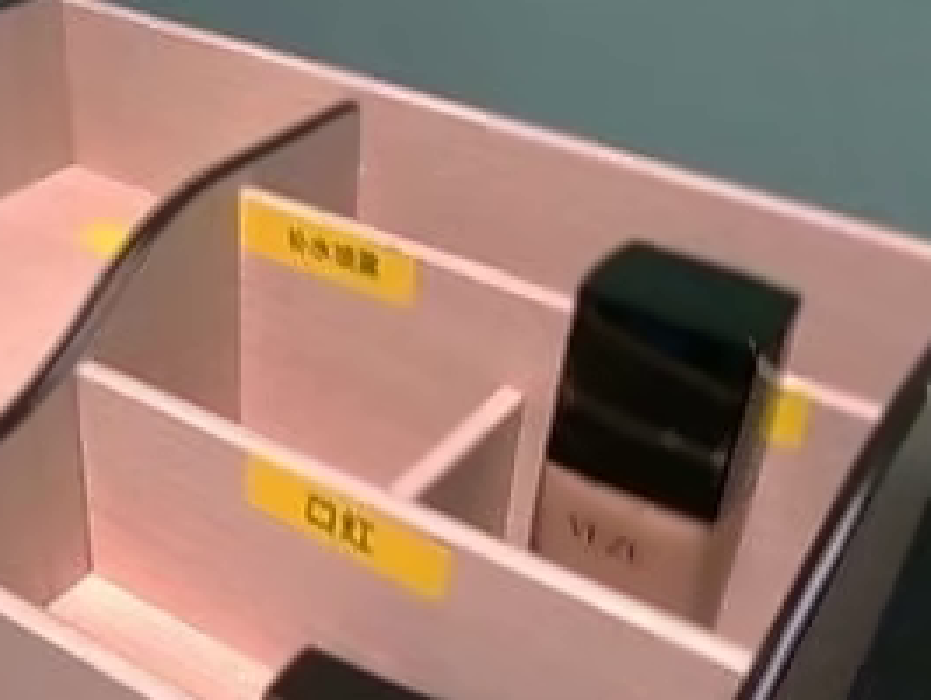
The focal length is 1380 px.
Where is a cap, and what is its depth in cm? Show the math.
Pixel: (680, 334)
Endpoints: (625, 489), (701, 260)
Apparent span = √((701 - 625)² + (489 - 260)²) = 241 px
Real span ≈ 4.6 cm
Depth = focal length · real span / apparent span = 1380 · 4.6 / 241 = 26.3 cm
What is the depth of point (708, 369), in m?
0.248
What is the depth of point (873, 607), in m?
0.325
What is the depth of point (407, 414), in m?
0.335
